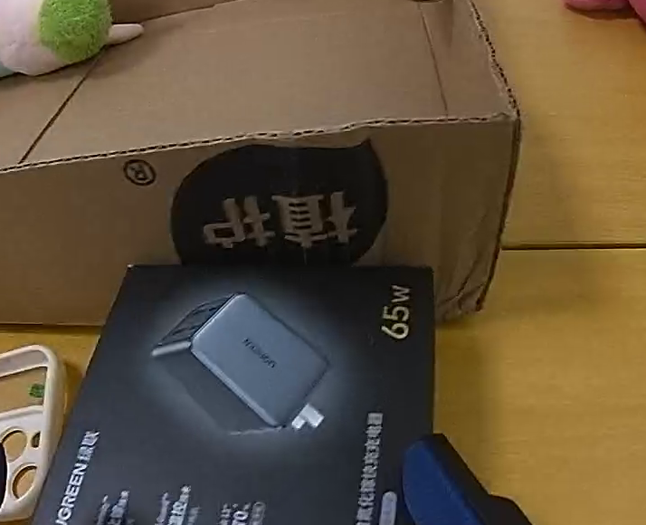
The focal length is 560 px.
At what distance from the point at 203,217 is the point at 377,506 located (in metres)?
0.096

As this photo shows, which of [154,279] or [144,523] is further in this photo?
[154,279]

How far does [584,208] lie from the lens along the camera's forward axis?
0.755 ft

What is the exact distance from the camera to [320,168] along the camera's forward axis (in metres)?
0.148

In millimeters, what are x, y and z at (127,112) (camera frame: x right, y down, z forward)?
(-121, -97, 329)

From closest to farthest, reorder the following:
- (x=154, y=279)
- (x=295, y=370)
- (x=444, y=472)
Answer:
(x=444, y=472) < (x=295, y=370) < (x=154, y=279)

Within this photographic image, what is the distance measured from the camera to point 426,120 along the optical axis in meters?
0.137

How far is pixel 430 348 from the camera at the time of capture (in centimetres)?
14.7

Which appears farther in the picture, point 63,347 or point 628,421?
point 63,347

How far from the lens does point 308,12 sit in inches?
15.31

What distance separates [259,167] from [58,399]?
119 mm

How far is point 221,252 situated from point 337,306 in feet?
0.138

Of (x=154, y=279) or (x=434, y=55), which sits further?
(x=434, y=55)

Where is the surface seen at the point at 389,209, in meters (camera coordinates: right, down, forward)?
(0.019, -0.015, 0.157)

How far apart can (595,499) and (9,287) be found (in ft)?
0.745

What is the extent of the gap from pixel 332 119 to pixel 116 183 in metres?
0.157

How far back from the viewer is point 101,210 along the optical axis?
0.164 meters

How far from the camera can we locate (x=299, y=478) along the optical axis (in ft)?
0.409

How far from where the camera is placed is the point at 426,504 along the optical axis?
10.1cm

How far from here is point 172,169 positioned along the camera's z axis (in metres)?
0.151

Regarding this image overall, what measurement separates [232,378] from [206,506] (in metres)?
0.035

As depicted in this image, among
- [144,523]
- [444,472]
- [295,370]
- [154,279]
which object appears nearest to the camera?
[444,472]

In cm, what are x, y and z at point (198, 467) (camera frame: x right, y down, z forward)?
(-2.9, 5.1, 12.8)
